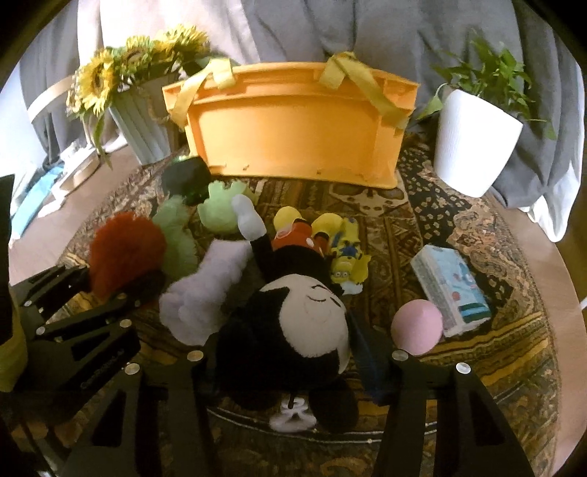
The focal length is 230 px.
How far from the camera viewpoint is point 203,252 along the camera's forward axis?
0.203 metres

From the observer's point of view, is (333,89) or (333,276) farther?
(333,89)

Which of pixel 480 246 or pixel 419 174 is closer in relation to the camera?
pixel 480 246

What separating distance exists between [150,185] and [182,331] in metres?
0.284

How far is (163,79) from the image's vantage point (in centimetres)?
24.4

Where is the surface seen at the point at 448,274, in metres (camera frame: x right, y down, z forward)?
(0.113, 0.017, 0.141)

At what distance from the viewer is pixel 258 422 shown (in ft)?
0.369

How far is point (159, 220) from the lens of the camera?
6.00 inches

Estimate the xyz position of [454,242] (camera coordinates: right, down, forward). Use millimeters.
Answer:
(178, -11, 211)

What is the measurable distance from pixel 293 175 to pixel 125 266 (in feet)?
0.690

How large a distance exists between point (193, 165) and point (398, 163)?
300 millimetres

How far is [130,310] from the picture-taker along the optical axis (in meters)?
0.103

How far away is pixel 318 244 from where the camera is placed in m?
0.158

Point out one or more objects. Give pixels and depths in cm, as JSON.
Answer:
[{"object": "orange crate", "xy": [294, 121], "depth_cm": 22.0}, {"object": "Mickey Mouse plush", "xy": [294, 323], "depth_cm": 8.9}]

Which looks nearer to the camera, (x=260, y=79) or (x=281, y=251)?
(x=281, y=251)

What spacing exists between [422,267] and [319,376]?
0.125 metres

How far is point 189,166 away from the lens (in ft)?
0.706

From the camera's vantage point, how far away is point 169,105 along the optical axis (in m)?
0.201
